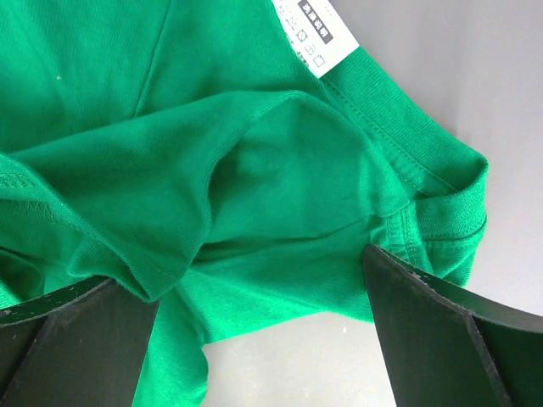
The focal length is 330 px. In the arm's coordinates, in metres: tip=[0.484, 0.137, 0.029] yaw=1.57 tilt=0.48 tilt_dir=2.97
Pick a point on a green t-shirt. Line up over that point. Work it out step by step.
Green t-shirt: pixel (180, 161)
Where the gripper would land: (263, 251)
Error right in the image: about -0.032 m
Error up in the image: about 0.043 m
Image right, in the arm's axes = (cos(yaw), sin(yaw)) = (cos(1.57), sin(1.57)) = (0.001, 1.000)
Image up, in the arm's axes = (-sin(yaw), cos(yaw)) = (-1.000, 0.001)
Move = error right * image right + error up * image up = -0.032 * (0.001, 1.000) + 0.043 * (-1.000, 0.001) = (-0.043, -0.032) m
Target = tip + move = (0.484, 0.137) + (-0.043, -0.032) = (0.441, 0.105) m
Distance to move = sqrt((-0.043)^2 + (-0.032)^2) = 0.054 m
Lined up before the move (within 0.02 m)? 0.054 >= 0.02, so no
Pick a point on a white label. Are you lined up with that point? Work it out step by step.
White label: pixel (321, 38)
Where the gripper would land: (263, 251)
Error right in the image: about 0.022 m
Error up in the image: about 0.087 m
Image right, in the arm's axes = (cos(yaw), sin(yaw)) = (cos(1.57), sin(1.57)) = (0.001, 1.000)
Image up, in the arm's axes = (-sin(yaw), cos(yaw)) = (-1.000, 0.001)
Move = error right * image right + error up * image up = 0.022 * (0.001, 1.000) + 0.087 * (-1.000, 0.001) = (-0.087, 0.022) m
Target = tip + move = (0.484, 0.137) + (-0.087, 0.022) = (0.397, 0.159) m
Distance to move = sqrt((-0.087)^2 + 0.022^2) = 0.090 m
Lined up (within 0.02 m)? 0.090 >= 0.02, so no
